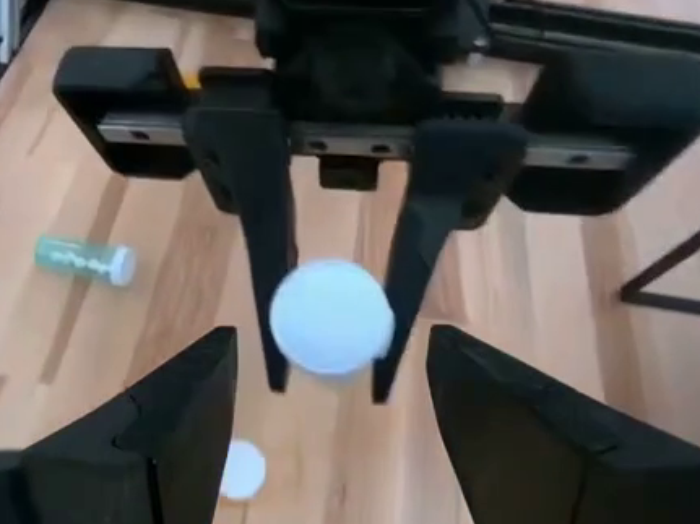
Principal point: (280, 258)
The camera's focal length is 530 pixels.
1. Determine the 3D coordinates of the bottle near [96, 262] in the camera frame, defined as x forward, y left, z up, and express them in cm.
34.7, 12.6, -0.2
